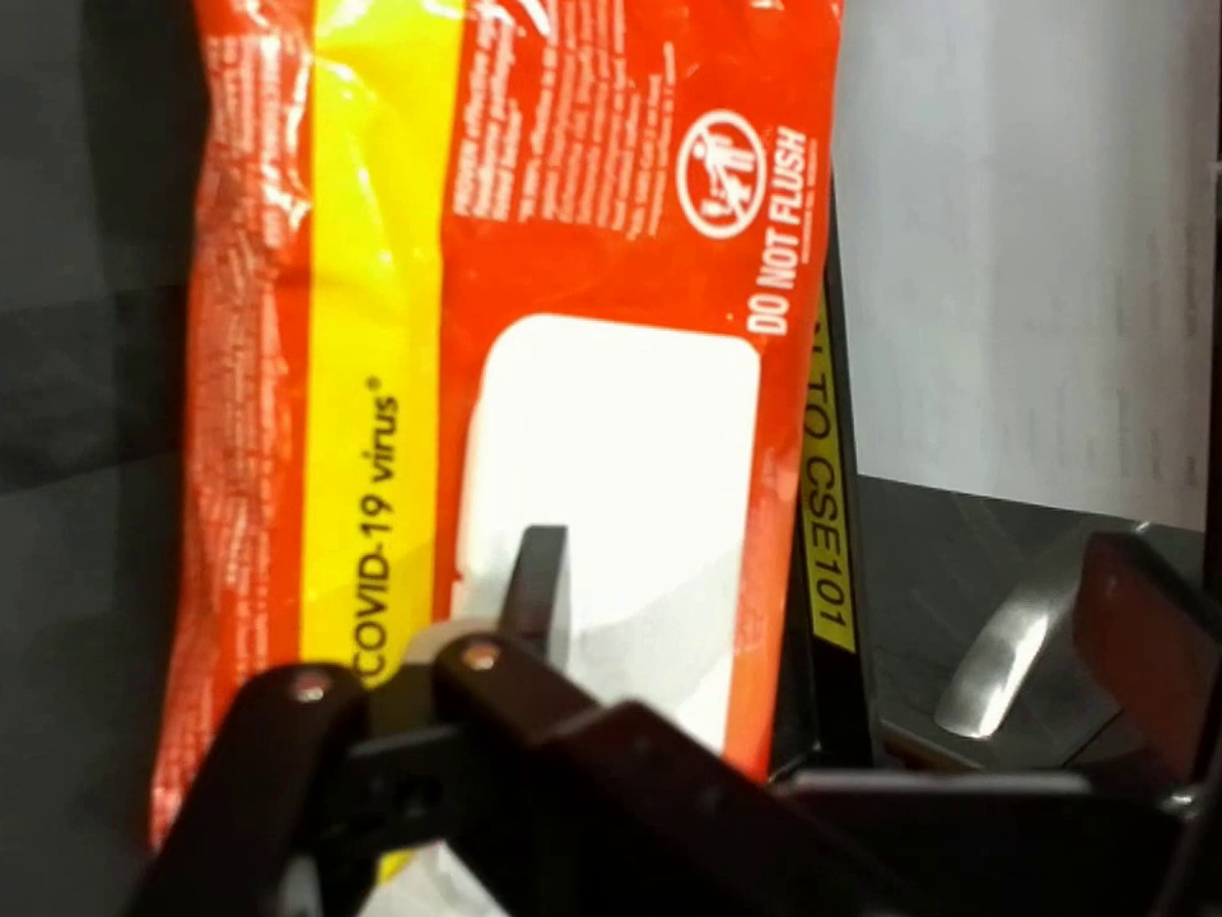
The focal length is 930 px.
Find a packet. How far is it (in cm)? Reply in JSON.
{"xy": [527, 287], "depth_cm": 16.5}
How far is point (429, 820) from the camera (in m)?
0.113
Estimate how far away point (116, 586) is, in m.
0.179
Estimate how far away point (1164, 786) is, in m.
0.263
